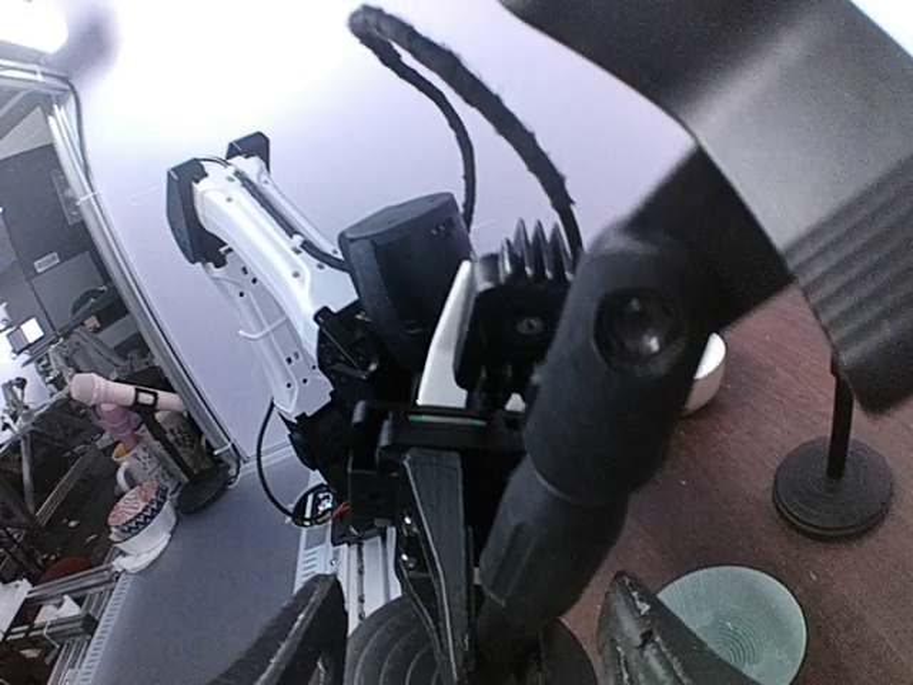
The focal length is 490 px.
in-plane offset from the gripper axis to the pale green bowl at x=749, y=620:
18cm right, 17cm down
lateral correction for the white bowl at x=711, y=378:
Right
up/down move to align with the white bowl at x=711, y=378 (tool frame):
13cm down
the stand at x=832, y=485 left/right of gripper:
Right
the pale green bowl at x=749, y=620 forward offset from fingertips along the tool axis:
8cm
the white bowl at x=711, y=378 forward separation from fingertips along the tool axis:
33cm
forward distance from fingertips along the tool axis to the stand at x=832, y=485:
17cm
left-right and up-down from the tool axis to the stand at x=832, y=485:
30cm right, 15cm down
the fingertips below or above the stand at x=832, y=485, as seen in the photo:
Below
